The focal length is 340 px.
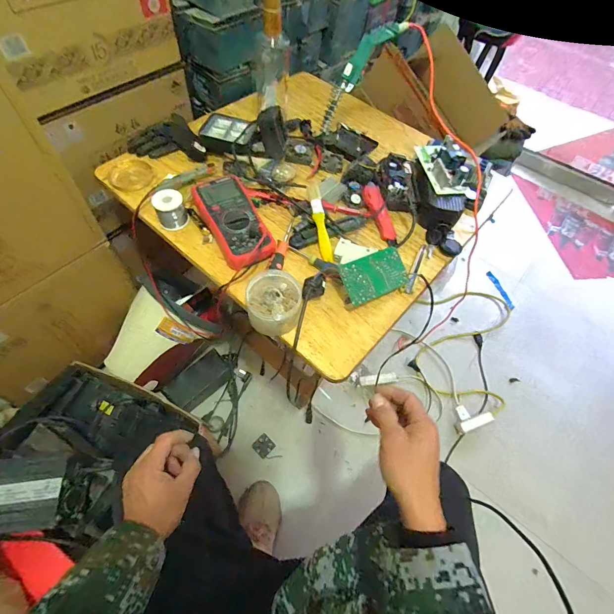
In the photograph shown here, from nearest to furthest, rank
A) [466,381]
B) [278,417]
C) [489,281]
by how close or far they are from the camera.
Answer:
[278,417] < [466,381] < [489,281]

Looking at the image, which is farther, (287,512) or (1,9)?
(287,512)

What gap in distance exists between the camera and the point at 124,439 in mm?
762

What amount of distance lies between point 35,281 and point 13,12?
450 mm

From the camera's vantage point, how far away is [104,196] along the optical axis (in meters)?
0.833

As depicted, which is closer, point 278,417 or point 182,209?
point 182,209

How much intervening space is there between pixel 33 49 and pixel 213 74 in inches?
15.21

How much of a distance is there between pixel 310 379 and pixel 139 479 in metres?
0.551

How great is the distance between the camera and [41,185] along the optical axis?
61.3cm

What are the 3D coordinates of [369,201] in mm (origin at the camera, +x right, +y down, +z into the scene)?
(124, -209, 672)

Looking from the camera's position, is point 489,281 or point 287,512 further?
point 489,281

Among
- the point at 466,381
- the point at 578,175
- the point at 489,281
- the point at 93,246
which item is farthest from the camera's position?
the point at 578,175

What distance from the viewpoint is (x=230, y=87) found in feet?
2.902

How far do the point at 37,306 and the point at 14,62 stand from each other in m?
0.445

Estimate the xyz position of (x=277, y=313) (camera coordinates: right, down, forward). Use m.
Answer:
(-0.045, 0.010, 0.514)

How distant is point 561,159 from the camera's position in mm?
1581

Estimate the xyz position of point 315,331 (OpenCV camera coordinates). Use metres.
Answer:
(0.014, 0.038, 0.542)

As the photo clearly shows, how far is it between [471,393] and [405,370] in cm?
22.6

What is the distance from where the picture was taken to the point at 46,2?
56.2 centimetres

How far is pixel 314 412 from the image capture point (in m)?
0.974

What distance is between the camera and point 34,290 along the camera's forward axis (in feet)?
2.295

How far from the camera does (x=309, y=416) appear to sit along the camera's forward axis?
3.187 ft

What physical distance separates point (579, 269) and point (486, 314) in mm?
521
